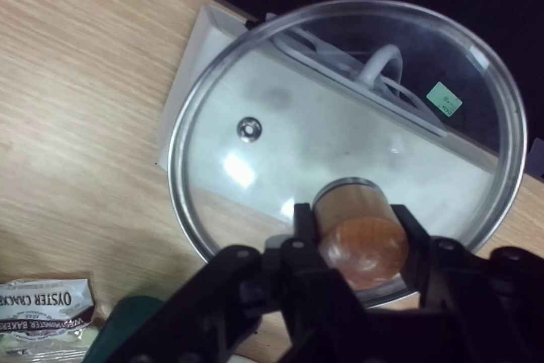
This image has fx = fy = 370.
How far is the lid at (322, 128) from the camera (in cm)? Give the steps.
Actual size ≈ 16.5 cm
Edges: (173, 134), (524, 120)
Size in pixels = √((524 - 173)² + (134 - 120)²) = 351 px
Distance = focal length × actual size / size in pixels = 370 × 16.5 / 351 = 17.4 cm
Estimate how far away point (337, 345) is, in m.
0.07
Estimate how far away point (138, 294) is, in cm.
31.7
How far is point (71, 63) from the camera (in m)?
0.22
